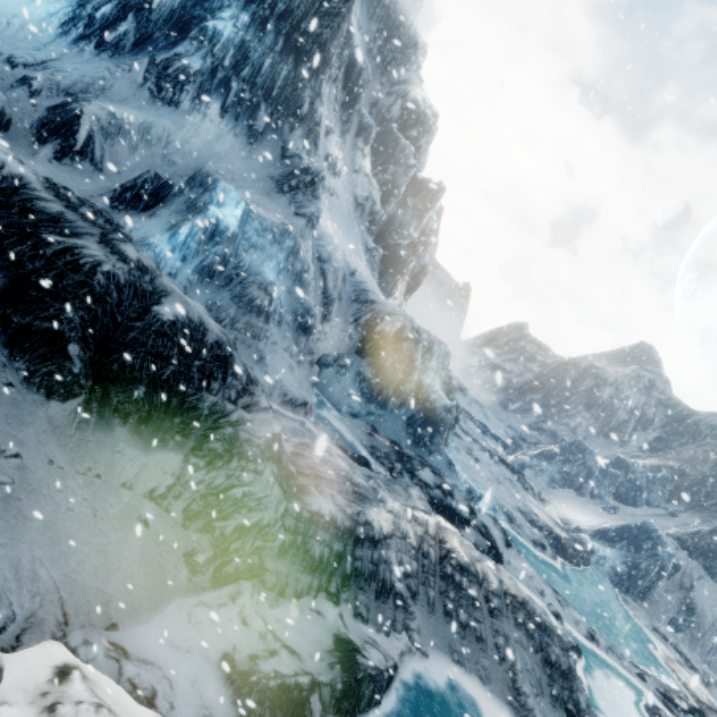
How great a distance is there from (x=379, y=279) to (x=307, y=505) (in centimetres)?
3028

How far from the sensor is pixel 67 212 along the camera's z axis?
31.8ft

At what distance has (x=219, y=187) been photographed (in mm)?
18269

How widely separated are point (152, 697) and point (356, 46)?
128ft

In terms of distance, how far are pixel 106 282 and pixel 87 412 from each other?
91.3 inches

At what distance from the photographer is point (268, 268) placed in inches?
752

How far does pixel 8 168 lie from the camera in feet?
31.1

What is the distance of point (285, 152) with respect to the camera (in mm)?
26594

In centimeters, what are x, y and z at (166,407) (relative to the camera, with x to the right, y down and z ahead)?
(-346, 92, 912)

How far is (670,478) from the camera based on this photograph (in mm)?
61245

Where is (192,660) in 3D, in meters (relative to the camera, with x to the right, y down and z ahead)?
(-2.27, 4.13, 6.54)

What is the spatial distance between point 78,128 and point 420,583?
1830cm

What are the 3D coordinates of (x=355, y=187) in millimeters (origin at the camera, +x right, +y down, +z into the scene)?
(-201, -11360, 35551)

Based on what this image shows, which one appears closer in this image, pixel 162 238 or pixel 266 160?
pixel 162 238

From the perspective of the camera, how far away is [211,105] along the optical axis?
23.9 m

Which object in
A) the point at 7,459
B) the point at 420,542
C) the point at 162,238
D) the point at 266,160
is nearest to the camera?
the point at 7,459

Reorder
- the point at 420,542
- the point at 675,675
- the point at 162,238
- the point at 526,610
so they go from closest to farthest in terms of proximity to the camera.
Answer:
1. the point at 420,542
2. the point at 526,610
3. the point at 162,238
4. the point at 675,675

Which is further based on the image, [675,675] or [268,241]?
[675,675]

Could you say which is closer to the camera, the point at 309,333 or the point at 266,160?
the point at 309,333

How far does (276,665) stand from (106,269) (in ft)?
23.4

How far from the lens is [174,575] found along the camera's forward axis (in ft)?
24.2

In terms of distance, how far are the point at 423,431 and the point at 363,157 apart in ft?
69.7

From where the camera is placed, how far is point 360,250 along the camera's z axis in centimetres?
3301
